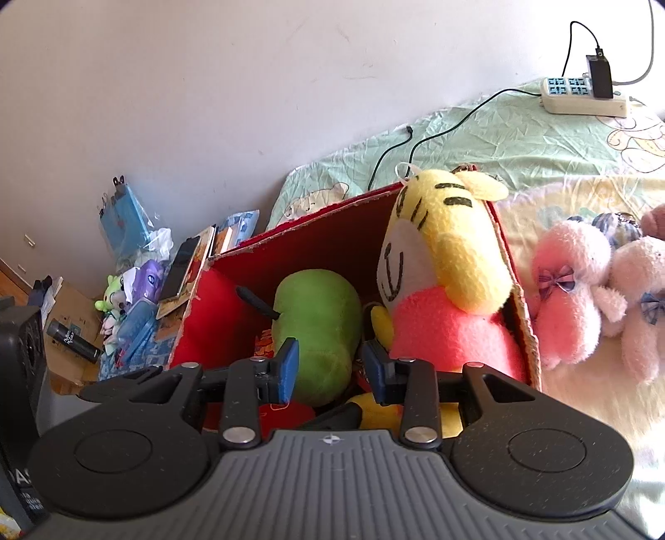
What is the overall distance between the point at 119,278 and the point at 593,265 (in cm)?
114.7

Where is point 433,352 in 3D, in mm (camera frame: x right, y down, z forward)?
(49, 41, 144)

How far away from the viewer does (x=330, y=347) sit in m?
0.204

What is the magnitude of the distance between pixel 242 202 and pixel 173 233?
0.977 feet

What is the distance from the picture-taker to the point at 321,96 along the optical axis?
55.3 centimetres

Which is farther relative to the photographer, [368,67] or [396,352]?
[368,67]

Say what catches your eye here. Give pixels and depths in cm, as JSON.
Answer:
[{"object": "bed", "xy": [518, 136], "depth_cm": 38.8}]

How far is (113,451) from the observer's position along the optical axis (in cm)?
4.2

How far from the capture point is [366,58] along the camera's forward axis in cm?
48.2

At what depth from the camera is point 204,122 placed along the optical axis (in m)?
0.608

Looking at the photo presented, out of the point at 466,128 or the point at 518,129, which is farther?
the point at 466,128

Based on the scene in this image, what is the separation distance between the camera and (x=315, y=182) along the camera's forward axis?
59.9 centimetres

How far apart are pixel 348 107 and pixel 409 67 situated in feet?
0.490

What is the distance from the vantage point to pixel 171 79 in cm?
51.9

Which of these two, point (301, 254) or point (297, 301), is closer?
point (297, 301)

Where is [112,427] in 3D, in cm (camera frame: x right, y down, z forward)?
(-4.8, 3.5, 4.8)

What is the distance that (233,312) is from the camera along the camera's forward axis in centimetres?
35.4

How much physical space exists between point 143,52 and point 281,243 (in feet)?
1.966
